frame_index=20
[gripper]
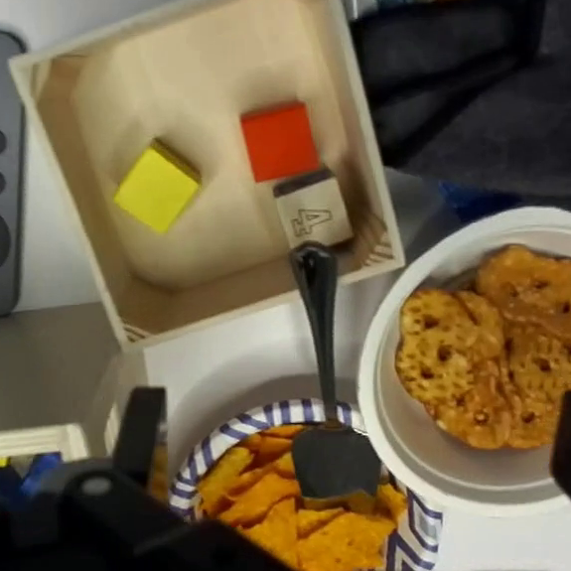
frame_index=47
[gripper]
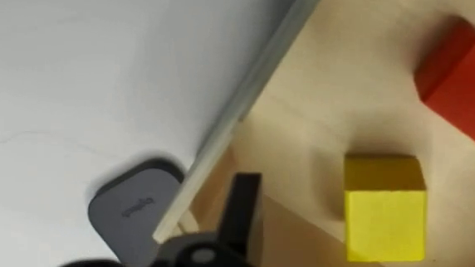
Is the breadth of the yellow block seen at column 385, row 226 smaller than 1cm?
no
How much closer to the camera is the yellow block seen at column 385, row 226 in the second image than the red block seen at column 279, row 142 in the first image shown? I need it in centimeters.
10.3cm
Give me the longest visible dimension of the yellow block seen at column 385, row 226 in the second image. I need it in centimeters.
4.3cm
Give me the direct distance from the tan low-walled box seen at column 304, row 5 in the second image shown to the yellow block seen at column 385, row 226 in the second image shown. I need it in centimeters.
8.7cm
